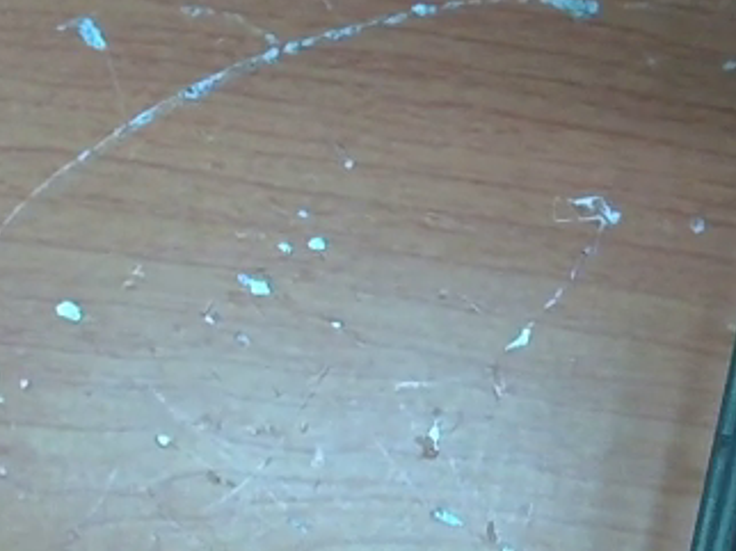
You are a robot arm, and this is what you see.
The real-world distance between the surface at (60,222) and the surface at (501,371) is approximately 9.5cm.
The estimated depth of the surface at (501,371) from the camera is 18.0cm.
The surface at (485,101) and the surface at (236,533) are 10.8cm apart.
